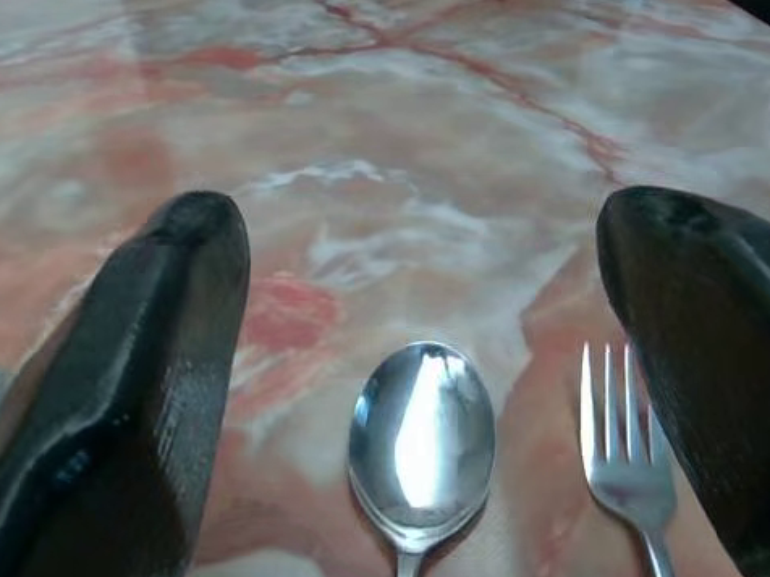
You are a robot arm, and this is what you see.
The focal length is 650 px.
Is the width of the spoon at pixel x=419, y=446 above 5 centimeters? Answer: Nope
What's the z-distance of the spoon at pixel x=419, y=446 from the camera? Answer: 16.4 centimeters or so.
